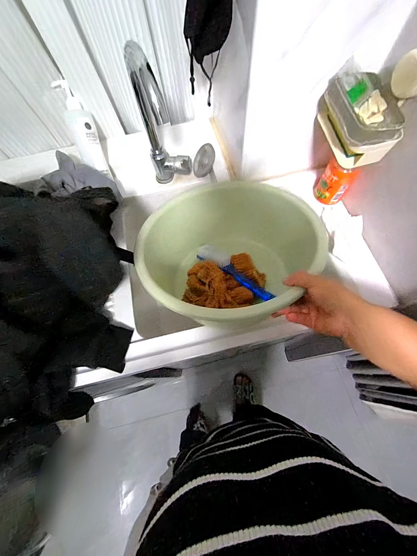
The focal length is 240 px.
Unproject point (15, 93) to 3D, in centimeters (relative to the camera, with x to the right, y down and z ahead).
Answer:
(-42.6, -40.8, 53.1)

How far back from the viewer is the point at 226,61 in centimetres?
56.8

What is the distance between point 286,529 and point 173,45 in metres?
0.836

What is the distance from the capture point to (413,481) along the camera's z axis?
983 millimetres

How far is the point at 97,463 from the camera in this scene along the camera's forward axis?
123.5 cm

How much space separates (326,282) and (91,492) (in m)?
1.524

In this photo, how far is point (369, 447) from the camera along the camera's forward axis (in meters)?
1.108

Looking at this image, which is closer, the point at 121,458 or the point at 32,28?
the point at 32,28

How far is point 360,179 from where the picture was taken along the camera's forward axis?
1.679 feet

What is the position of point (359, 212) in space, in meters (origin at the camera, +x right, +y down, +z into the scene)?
(0.340, -0.146, 0.540)

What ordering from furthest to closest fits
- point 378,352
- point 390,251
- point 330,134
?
1. point 390,251
2. point 330,134
3. point 378,352

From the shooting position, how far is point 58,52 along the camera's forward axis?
48.3 cm

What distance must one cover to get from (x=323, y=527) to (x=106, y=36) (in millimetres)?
857

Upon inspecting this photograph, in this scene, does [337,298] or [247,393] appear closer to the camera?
[337,298]

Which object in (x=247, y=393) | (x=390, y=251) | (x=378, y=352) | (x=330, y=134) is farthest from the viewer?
(x=247, y=393)

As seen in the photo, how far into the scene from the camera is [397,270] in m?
0.494

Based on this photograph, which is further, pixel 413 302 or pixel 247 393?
pixel 247 393

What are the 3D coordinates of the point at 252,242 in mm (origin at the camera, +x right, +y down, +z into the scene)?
(112, -90, 611)

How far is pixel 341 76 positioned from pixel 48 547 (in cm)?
182.8

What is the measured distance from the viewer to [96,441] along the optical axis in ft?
4.144

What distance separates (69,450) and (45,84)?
1.442 metres

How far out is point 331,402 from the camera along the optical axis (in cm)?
123.1

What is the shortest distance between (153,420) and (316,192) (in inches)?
56.92
